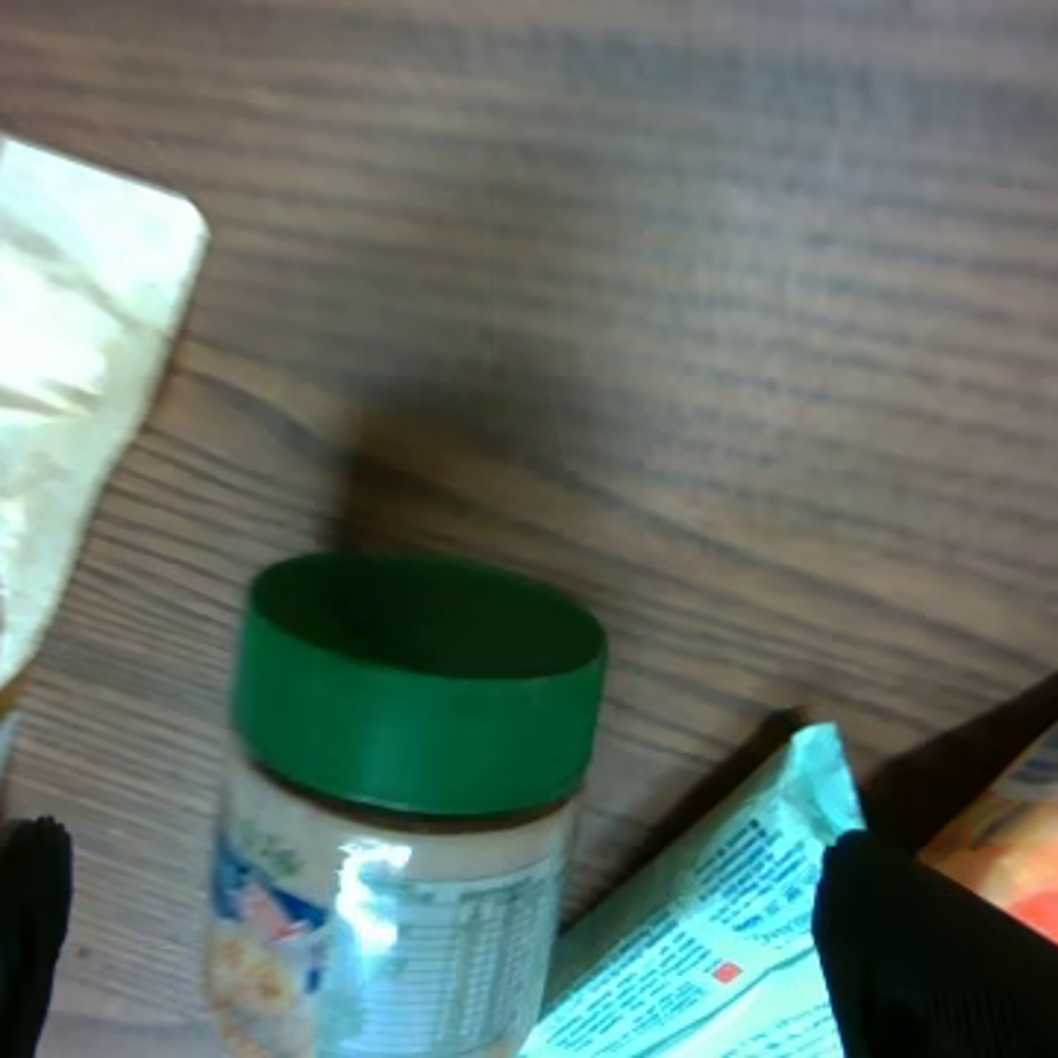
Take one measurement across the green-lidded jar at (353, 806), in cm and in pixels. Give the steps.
Actual span: about 5.5 cm
Opposite edges: (229, 792), (567, 831)
Apparent span = sqrt((567 - 229)^2 + (831 - 792)^2) = 340 px
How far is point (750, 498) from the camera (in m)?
0.196
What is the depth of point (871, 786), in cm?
20.7
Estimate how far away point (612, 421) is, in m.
0.195
